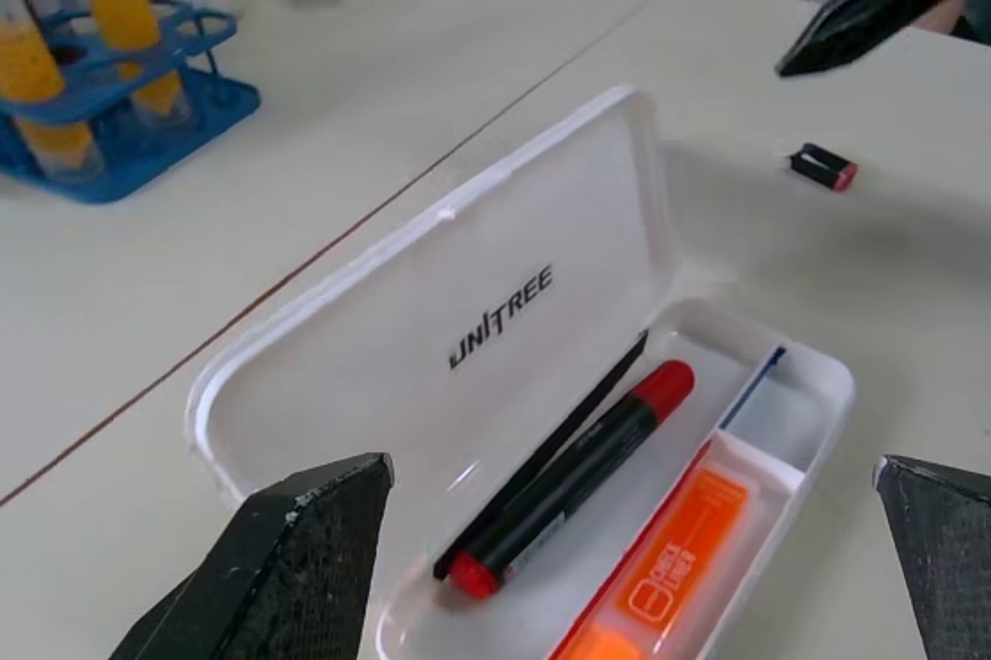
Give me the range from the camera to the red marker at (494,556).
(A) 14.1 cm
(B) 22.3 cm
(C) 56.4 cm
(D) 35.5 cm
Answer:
B
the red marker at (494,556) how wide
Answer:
1.7 cm
